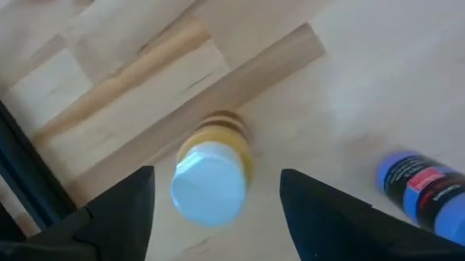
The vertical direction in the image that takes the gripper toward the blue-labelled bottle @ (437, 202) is down.
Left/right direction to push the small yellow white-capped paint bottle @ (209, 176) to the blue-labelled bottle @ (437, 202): right.
